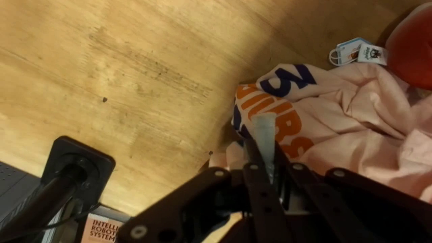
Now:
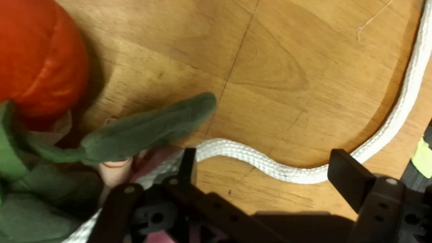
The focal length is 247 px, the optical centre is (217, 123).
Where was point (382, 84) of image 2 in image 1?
out of view
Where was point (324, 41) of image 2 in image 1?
out of view
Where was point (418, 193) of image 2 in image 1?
on the gripper
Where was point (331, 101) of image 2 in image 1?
out of view
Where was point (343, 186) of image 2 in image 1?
on the gripper
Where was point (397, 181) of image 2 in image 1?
on the gripper
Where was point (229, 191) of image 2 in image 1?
out of view
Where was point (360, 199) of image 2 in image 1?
on the gripper
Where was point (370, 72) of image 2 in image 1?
out of view
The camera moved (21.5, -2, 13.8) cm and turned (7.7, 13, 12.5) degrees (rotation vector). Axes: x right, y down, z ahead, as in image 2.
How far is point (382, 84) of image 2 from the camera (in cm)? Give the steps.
In image 1: out of view, so can't triangulate
Depth ≈ 24.0 cm
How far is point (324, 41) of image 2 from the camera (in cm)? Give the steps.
In image 1: out of view, so can't triangulate
Depth ≈ 21.3 cm
